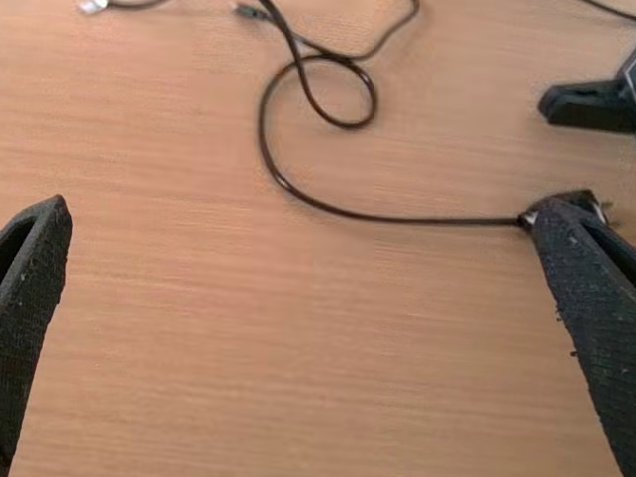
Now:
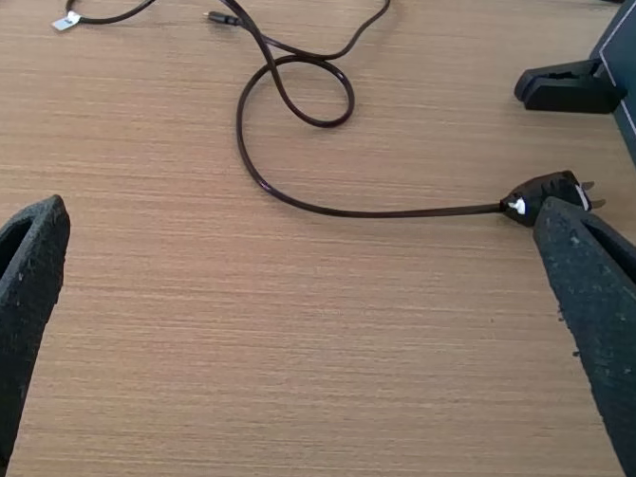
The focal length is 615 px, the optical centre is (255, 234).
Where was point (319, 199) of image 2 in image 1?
[337, 200]
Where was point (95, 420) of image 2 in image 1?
[103, 406]
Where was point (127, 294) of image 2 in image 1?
[141, 282]
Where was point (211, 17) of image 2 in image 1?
[239, 10]
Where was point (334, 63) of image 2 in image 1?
[360, 64]
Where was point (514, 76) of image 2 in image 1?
[540, 90]
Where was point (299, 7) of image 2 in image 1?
[327, 5]
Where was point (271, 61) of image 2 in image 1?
[298, 58]
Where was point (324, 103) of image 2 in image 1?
[347, 105]
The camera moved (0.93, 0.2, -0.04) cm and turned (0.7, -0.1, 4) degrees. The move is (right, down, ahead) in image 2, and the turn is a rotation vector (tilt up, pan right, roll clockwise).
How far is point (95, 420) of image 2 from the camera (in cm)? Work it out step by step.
In image 1: (103, 406)
Lens distortion: small
With the camera's turn undone = (103, 406) rotated by (-0.7, 0.1, -4) degrees = (116, 424)
Disparity in x = 116 - 95 = 21 px
Pixels from centre = 116 - 255 = -139 px
Depth = (focal length * move right - pixels from centre * move ahead) / disparity = (615 * 0.93 - (-139) * (-0.04)) / 21 = (571.95 - 5.56) / 21 = 566.39 / 21 = 27.0 cm
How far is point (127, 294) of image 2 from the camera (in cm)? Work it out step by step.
In image 1: (141, 282)
Lens distortion: small
With the camera's turn undone = (141, 282) rotated by (-0.7, 0.1, -4) degrees = (146, 297)
Disparity in x = 146 - 127 = 19 px
Pixels from centre = 146 - 255 = -109 px
Depth = (focal length * move right - pixels from centre * move ahead) / disparity = (615 * 0.93 - (-109) * (-0.04)) / 19 = (571.95 - 4.36) / 19 = 567.59 / 19 = 29.9 cm
